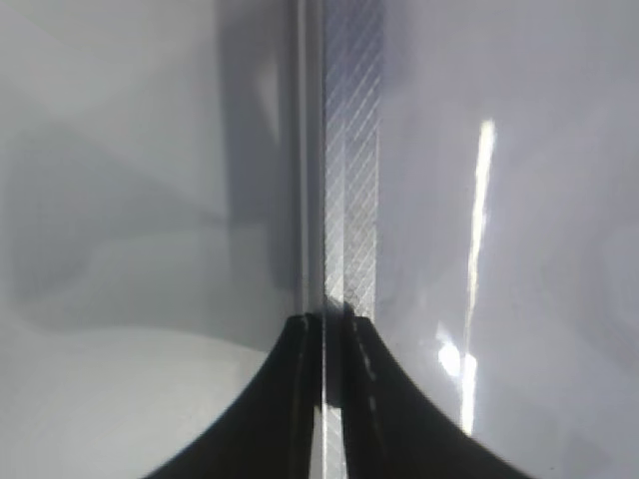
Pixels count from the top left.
**If I'm looking through this camera, how far away is the spot at pixel (592, 365) (millimeters)?**
174 millimeters

**How far away from the viewer does the spot at pixel (67, 281) sit (millimeters)?**
92 millimeters

**how far is it the spot at pixel (592, 365) to the spot at pixel (156, 55)
[millimeters]**
172 millimeters

**Work out how far the spot at pixel (537, 91) is from the camera's viewpoint. [millimeters]**
133 millimeters

**Compare the depth of the spot at pixel (151, 26) and the spot at pixel (526, 264); which is closer to the camera?**
the spot at pixel (151, 26)

**How far away does the spot at pixel (221, 300) sit from the point where this was shot (millimeters)?**
106 millimeters

**In three-dimensional space, how far apart are the spot at pixel (537, 91) and the spot at pixel (151, 26) (millimeters)?**
100 millimeters

